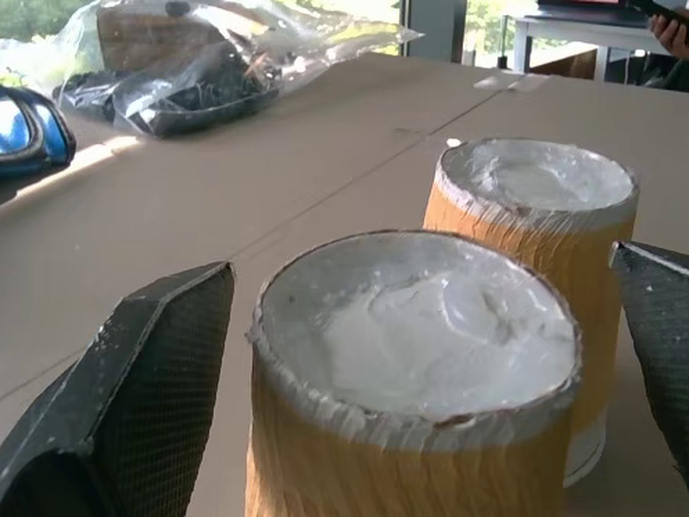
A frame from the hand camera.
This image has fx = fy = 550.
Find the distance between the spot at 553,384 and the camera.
2.8 inches.
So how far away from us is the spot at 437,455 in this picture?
2.7 inches.
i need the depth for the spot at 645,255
3.5 inches.
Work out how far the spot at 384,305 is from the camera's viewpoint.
3.5 inches.
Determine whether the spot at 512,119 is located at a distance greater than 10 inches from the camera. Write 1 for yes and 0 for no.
1
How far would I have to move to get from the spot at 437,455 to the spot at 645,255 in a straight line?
2.0 inches.
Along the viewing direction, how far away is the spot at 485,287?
3.6 inches.
